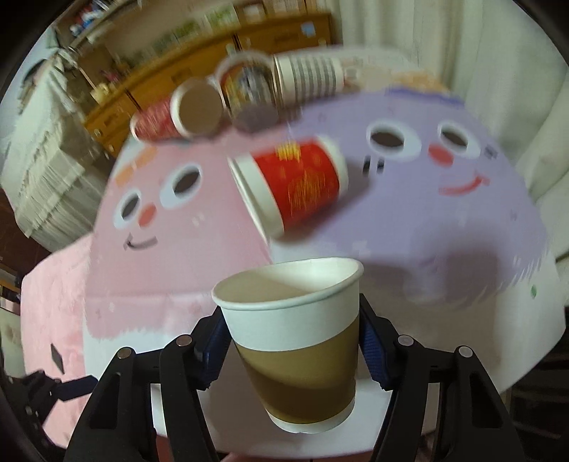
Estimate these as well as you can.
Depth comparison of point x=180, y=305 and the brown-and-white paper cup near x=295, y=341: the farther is point x=180, y=305.
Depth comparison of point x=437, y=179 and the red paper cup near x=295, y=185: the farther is point x=437, y=179.
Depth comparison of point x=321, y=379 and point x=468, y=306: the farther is point x=468, y=306.
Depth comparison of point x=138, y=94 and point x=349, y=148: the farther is point x=138, y=94.
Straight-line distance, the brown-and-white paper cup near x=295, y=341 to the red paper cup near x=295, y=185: 11.9 centimeters.
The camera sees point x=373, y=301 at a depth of 17.0 centimeters.
